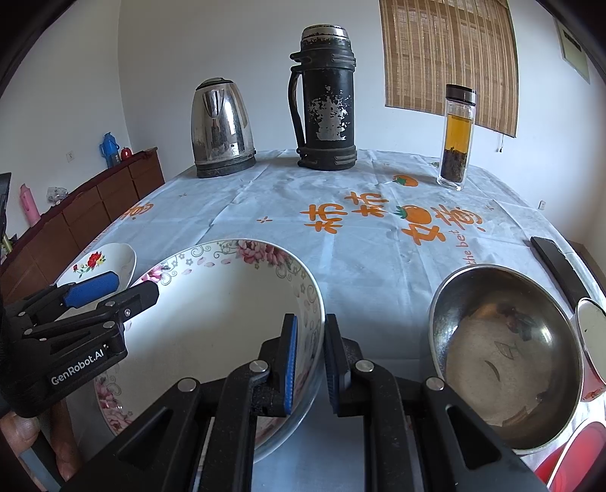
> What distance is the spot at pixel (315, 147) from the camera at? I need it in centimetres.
45.0 centimetres
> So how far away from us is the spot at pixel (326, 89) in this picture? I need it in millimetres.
363 millimetres
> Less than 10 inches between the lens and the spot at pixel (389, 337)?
yes
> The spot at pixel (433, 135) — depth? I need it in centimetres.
139.5 centimetres
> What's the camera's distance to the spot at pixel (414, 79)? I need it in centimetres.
117.3 centimetres
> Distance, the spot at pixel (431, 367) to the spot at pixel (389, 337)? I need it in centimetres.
7.7 centimetres
